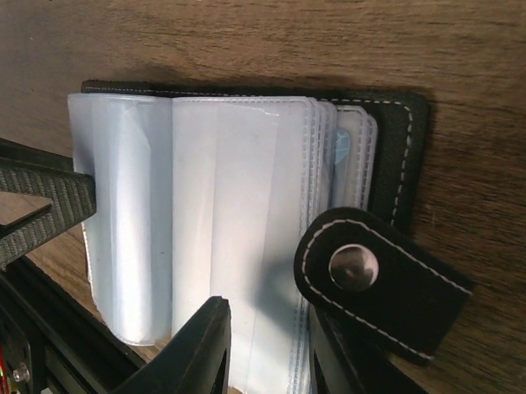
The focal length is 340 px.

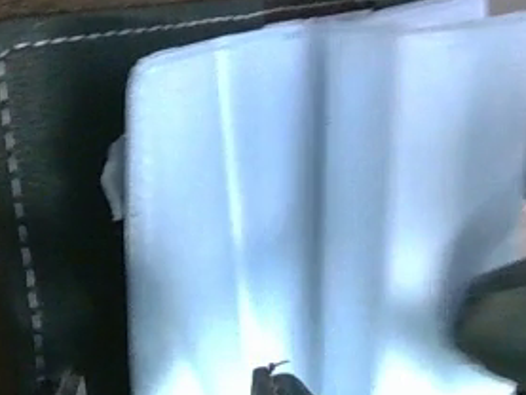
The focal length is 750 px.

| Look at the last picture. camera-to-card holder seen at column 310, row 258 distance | 0.133 m |
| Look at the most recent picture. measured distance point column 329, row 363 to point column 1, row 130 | 0.075 m |
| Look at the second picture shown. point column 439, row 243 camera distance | 0.136 m |
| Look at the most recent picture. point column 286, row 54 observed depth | 0.119 m |
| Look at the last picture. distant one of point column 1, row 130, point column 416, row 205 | point column 416, row 205 |
